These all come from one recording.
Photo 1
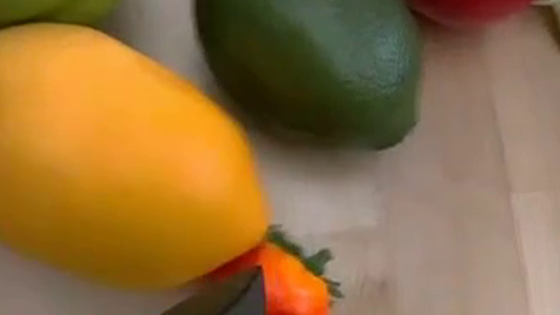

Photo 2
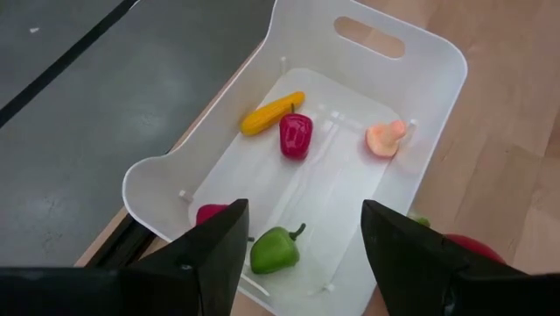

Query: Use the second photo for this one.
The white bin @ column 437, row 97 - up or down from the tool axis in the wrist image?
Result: up
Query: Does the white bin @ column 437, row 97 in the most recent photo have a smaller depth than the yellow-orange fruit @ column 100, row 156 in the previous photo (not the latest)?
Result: No
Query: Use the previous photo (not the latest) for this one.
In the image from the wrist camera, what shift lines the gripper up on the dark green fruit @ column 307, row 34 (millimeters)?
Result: left by 23, then up by 45
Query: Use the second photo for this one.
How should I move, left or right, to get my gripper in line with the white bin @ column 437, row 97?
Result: right
